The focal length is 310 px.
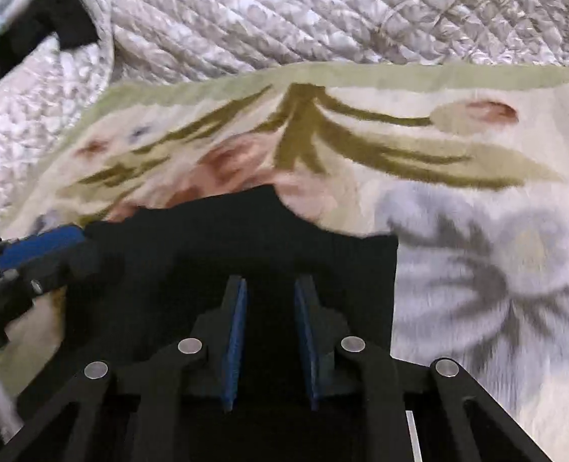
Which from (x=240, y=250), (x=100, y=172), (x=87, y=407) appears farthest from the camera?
(x=100, y=172)

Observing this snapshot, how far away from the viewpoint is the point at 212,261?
17.1 centimetres

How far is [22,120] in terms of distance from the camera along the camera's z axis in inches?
13.07

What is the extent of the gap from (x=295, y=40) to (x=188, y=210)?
0.298 meters

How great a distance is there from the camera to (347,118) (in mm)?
274

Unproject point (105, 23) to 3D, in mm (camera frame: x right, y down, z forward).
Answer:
(-312, -360, 386)

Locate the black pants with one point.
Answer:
[269, 233]

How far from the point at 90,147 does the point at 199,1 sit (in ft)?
0.889

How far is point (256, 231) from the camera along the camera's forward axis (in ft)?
0.593

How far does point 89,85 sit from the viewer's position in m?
0.433

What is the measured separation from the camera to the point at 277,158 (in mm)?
257

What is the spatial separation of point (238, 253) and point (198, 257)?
0.025 m

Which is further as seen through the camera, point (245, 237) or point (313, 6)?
point (313, 6)

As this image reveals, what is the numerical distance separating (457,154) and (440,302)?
12.8cm

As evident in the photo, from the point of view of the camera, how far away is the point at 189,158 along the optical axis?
296mm

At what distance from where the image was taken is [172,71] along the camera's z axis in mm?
455

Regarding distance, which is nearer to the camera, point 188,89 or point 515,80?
point 515,80

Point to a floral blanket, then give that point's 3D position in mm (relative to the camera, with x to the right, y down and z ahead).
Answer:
(496,248), at (131, 13, 159)

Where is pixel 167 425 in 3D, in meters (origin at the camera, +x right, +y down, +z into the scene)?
(-0.022, 0.039, 0.049)
